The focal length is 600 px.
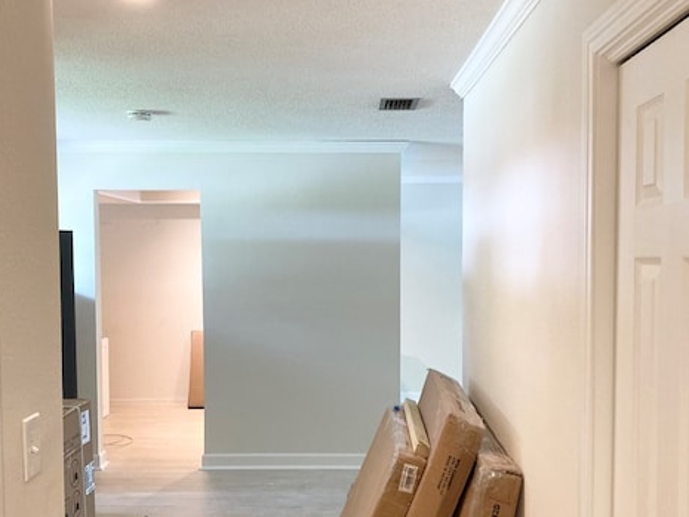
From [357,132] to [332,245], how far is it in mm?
907

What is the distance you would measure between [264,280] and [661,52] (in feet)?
12.0

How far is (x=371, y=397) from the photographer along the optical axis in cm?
458

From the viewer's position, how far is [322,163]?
180 inches

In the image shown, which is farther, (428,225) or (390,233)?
(428,225)

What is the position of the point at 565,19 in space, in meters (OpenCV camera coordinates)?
(0.58, -0.62, 1.59)

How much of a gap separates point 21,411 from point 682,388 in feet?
4.28

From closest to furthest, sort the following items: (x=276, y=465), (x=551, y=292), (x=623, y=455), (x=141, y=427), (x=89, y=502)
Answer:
(x=623, y=455) → (x=551, y=292) → (x=89, y=502) → (x=276, y=465) → (x=141, y=427)

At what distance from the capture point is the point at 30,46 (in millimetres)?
1297

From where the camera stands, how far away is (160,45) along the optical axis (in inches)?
90.9

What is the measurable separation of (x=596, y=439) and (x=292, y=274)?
11.0 feet

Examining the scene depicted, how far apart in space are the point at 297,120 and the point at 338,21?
1.64 meters

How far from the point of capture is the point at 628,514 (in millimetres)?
1287

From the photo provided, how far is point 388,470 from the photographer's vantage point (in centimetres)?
204

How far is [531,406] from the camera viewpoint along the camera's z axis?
1.87m

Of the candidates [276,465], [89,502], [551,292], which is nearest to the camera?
[551,292]

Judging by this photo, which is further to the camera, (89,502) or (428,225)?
(428,225)

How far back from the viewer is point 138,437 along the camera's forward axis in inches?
210

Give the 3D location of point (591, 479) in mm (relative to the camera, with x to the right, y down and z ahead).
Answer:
(574, 512, 1373)

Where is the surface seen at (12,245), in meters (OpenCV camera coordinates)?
(-0.68, -0.03, 1.21)

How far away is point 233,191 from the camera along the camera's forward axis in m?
4.54

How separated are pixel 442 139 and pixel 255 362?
7.14ft

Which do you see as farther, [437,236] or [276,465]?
[437,236]
